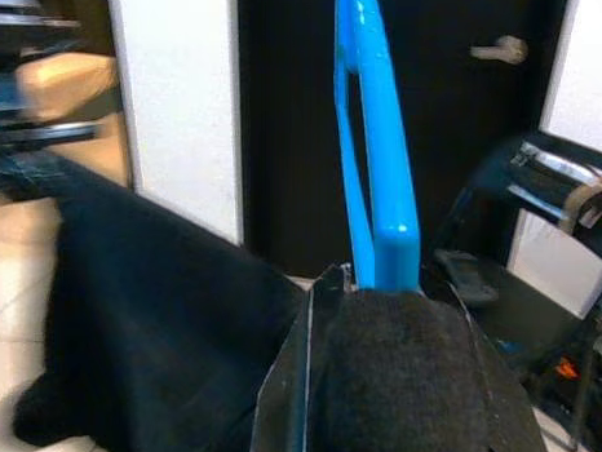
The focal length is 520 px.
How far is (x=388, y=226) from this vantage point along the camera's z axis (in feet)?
0.25

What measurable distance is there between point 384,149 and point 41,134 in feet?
1.12

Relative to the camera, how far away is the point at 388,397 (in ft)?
0.21

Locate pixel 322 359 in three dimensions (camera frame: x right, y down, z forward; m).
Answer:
(0.003, 0.019, 0.074)

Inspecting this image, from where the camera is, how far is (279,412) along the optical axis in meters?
0.07

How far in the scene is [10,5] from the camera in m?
0.36

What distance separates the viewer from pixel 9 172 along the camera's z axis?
0.32m

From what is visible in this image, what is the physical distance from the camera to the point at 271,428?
0.242 ft

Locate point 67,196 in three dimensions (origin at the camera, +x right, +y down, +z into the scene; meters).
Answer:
(-0.131, -0.017, 0.302)

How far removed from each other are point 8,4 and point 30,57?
0.114ft

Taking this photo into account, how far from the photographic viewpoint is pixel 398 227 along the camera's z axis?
7.6 cm

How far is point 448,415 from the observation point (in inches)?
2.45

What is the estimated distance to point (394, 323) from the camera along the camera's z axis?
0.07 m

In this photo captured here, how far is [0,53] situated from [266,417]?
1.216 feet

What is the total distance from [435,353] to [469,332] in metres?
0.01

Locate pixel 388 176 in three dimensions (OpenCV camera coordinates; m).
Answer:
(0.014, -0.008, 0.082)
